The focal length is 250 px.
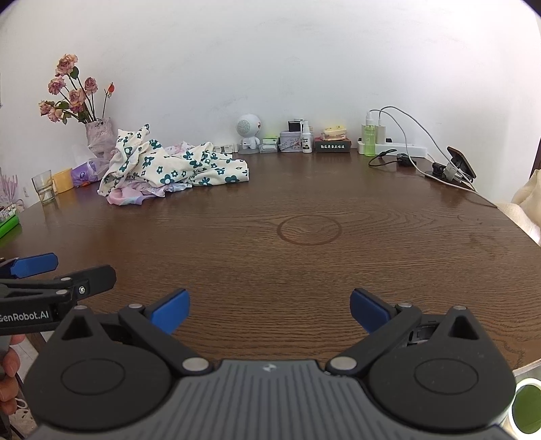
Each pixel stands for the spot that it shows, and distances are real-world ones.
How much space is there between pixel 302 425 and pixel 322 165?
1.898ft

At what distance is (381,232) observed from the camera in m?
0.28

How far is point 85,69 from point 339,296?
138.8 cm

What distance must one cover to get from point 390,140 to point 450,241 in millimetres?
589

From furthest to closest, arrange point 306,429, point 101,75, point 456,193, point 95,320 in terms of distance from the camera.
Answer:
1. point 101,75
2. point 456,193
3. point 95,320
4. point 306,429

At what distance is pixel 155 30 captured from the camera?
67.5 cm

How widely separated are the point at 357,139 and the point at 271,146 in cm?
28.9

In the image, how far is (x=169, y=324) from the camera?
9.7 centimetres

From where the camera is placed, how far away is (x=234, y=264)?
0.25m

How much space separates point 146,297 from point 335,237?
207 millimetres

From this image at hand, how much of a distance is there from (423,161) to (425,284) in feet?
1.82

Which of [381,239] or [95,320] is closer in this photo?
[95,320]

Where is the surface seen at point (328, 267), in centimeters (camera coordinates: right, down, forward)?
(5.4, 3.5, 23.2)

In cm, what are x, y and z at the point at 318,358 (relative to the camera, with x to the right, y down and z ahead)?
(3.0, 8.2, 14.5)

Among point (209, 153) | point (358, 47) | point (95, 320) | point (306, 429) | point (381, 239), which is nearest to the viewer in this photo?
point (306, 429)

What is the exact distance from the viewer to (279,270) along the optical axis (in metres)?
0.23

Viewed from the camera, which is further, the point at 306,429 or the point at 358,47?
the point at 358,47

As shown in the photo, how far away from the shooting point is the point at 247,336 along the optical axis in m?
0.17

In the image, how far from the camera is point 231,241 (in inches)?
11.35

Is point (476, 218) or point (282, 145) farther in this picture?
point (282, 145)

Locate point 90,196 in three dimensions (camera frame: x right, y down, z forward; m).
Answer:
(-0.502, -0.091, 0.567)

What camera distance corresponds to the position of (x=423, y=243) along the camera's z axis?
24.8cm

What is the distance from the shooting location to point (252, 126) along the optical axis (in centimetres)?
75.3
